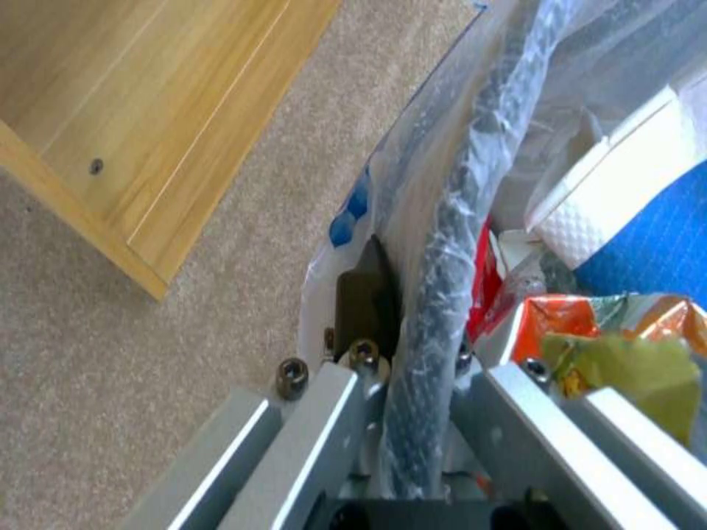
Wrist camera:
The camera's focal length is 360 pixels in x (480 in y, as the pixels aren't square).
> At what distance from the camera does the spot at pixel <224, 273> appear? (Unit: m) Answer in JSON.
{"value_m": 0.427}
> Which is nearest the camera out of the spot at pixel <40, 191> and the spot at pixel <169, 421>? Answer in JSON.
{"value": "spot at pixel <40, 191>"}
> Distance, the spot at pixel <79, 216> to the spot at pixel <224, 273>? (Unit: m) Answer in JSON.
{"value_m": 0.161}
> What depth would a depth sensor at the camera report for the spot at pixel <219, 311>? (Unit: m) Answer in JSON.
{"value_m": 0.415}
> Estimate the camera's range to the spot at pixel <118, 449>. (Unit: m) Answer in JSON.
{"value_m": 0.368}
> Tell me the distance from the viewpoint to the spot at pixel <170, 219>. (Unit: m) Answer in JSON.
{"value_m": 0.379}
